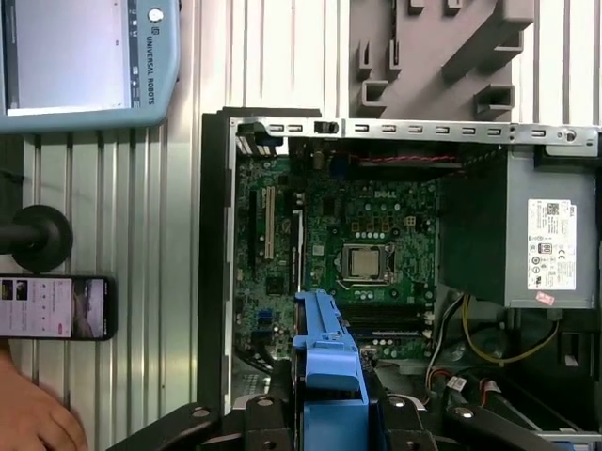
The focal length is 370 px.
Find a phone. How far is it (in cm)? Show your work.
Location: (51, 307)
Edge pixels: (58, 275), (58, 338)
Apparent span = 338 - 275 = 63 px
Physical span ~ 7.7 cm
Distance from the camera = focal length * physical span / apparent span = 370 * 7.7 / 63 = 45.2 cm
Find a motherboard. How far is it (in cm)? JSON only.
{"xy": [356, 240], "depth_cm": 45.5}
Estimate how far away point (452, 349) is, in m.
0.47
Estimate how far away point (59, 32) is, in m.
0.44
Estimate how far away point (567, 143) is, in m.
0.30
